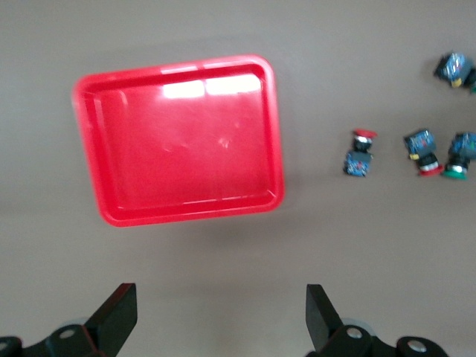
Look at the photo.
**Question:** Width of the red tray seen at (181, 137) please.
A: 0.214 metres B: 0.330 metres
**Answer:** B

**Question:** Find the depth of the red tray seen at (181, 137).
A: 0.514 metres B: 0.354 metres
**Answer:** A

